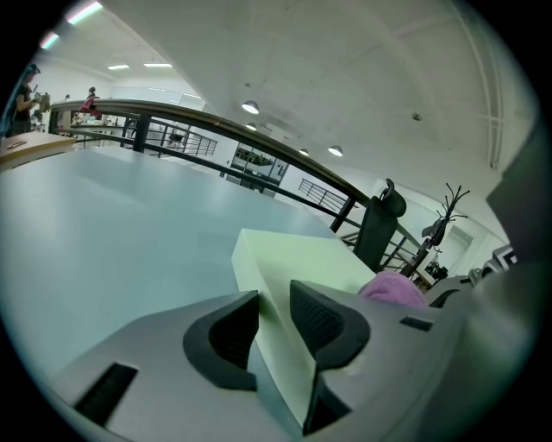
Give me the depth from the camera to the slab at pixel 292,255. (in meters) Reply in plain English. The slab at pixel 292,255 appears at a camera distance of 0.153 m.
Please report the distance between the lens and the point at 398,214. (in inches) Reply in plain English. The camera is separated from the point at 398,214 by 28.3 in.
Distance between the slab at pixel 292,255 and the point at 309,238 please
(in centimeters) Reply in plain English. The distance from the slab at pixel 292,255 to the point at 309,238 is 6.4 cm.
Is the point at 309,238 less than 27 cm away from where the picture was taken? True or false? true
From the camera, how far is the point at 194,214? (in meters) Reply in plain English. The range from the camera to the point at 194,214 is 0.231 m.
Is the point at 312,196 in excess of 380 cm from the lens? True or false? true
